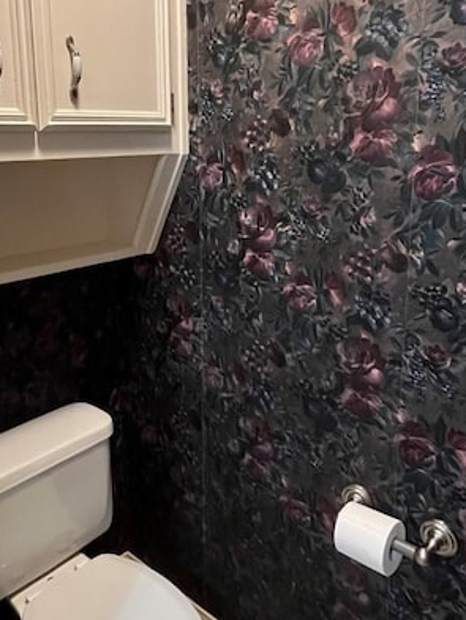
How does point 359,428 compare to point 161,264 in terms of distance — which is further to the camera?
point 161,264

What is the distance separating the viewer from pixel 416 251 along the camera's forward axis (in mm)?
1142

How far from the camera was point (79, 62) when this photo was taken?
1121 millimetres

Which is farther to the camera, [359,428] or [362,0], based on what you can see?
[359,428]

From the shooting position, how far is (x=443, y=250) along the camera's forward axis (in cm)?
111

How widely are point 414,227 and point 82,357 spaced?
1.01m

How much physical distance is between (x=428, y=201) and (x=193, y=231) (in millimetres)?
583

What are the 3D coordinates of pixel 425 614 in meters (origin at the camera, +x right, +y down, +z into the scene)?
(0.38, 0.63, 1.34)

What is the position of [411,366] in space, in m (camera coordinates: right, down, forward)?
(0.34, 0.10, 1.21)

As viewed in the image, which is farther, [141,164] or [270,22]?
[141,164]

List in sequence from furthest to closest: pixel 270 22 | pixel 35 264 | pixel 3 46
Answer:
pixel 35 264 → pixel 270 22 → pixel 3 46

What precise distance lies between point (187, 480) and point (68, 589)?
43cm

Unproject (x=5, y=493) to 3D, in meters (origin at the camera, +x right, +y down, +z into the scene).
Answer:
(-0.55, 0.43, 1.35)

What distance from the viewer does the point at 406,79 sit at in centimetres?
107

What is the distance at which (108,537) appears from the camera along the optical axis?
1.93 metres

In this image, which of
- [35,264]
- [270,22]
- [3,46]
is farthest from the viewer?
[35,264]

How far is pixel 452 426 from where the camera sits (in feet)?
3.91

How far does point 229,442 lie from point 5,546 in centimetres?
61

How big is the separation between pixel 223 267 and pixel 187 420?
0.48 metres

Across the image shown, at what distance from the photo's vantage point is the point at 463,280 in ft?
3.63

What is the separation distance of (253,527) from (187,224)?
0.82 m

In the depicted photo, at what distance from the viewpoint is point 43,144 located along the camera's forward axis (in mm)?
1119

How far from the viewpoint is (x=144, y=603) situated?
1.43m
